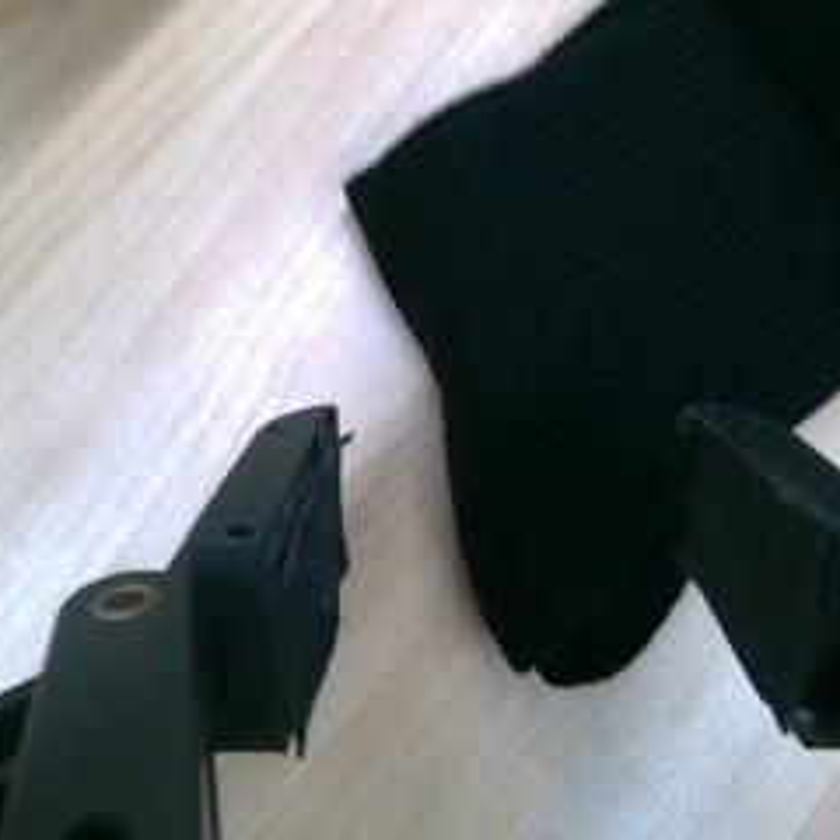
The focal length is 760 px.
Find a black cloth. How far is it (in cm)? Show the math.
Location: (670, 225)
Edges: (537, 65), (835, 390)
Size in the image = sqrt((835 - 537)^2 + (390 - 65)^2) = 441 px
Actual size: about 8.4 cm
Distance from the camera = focal length * actual size / size in the image = 760 * 8.4 / 441 = 14.5 cm
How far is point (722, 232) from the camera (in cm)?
14.5
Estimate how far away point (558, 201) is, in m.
0.14
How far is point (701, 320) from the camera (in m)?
0.14
